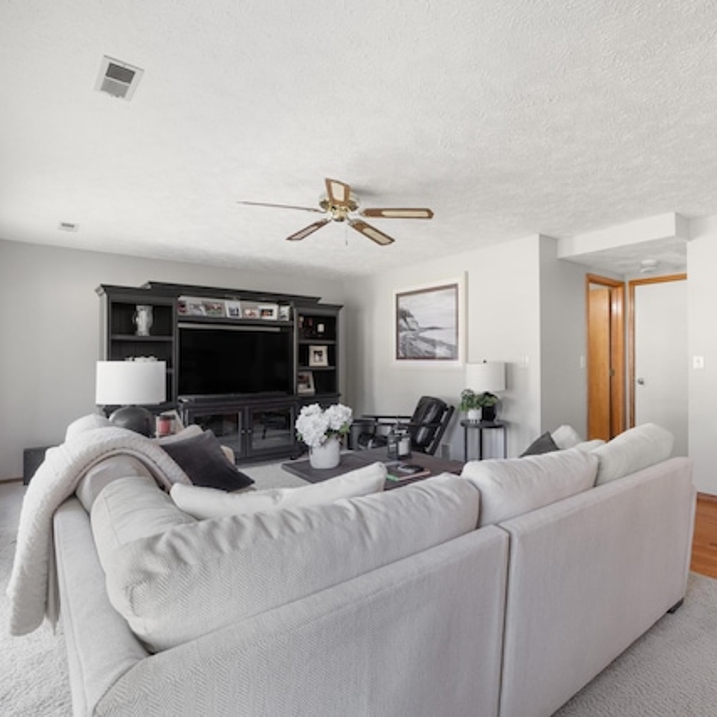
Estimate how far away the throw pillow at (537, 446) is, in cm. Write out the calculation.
Edge pixels: (519, 457), (559, 448)
Actual size ≈ 21.4 cm
Size in the image = √((559 − 519)² + (457 − 448)²) = 41 px
Focal length ≈ 480 px
Depth = focal length × actual size / size in the image = 480 × 21.4 / 41 = 250.5 cm
